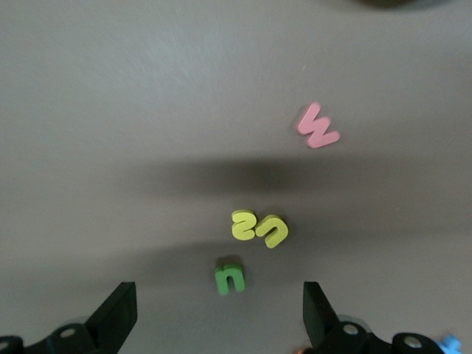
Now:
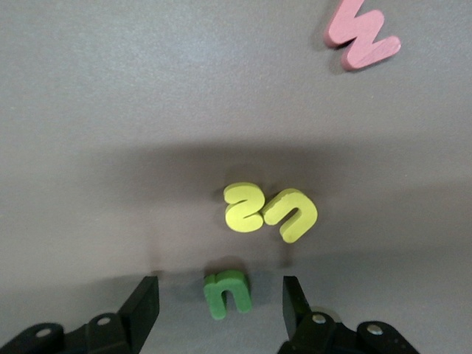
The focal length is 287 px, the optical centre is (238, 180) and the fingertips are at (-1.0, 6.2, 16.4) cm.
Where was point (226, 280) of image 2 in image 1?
[229, 269]
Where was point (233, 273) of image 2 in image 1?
[234, 265]
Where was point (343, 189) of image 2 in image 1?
[304, 216]
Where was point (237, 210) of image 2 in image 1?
[239, 226]
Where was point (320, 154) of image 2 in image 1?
[292, 193]
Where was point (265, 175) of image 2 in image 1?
[257, 206]
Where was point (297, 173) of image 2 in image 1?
[277, 205]
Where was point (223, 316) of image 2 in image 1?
[226, 293]
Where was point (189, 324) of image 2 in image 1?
[203, 297]
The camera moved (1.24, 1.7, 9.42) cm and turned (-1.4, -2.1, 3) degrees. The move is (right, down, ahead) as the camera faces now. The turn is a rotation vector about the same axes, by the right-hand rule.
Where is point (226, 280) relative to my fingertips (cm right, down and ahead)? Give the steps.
Same point in image 1: (229, 269)
Lens distortion: small
Corrected for the turn = (229, 269) rotated by (1.4, 2.1, -3) degrees = (244, 261)
Shift in y = 261 - 280 = -19 px
Pixels from centre = 261 - 180 = 81 px
Depth = (focal length * move down - pixels from centre * move ahead) / shift = (287 * 1.7 - 81 * 9.42) / (-19) = (487.9 - 763.02) / (-19) = -275.12 / (-19) = 14.5 cm
Right of the camera = (x - centre x) * depth / focal length = (226 - 238) * 14.5 / 287 = -0.6 cm
Down from the camera = (y - centre y) * depth / focal length = (280 - 180) * 14.5 / 287 = 5.1 cm
Offset = (right, down, depth) - fingertips = (-0.6, 5.1, 14.5) - (-1.0, 6.2, 16.4) = (0.4, -1.1, -1.9) cm
Is that point where the fingertips would close? maybe
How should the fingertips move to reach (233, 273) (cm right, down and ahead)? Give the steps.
Same point in image 1: (234, 265)
Lens distortion: small
Corrected for the turn = (234, 265) rotated by (1.4, 2.1, -3) degrees = (249, 257)
Shift in x = 249 - 233 = 16 px
Pixels from centre = 249 - 238 = 11 px
Depth = (focal length * move right - pixels from centre * move ahead) / shift = (287 * 1.24 - 11 * 9.42) / 16 = (355.88 - 103.62) / 16 = 252.26 / 16 = 15.8 cm
Right of the camera = (x - centre x) * depth / focal length = (233 - 238) * 15.8 / 287 = -0.3 cm
Down from the camera = (y - centre y) * depth / focal length = (273 - 180) * 15.8 / 287 = 5.1 cm
Offset = (right, down, depth) - fingertips = (-0.3, 5.1, 15.8) - (-1.0, 6.2, 16.4) = (0.7, -1.1, -0.6) cm
Is that point where the fingertips would close? maybe
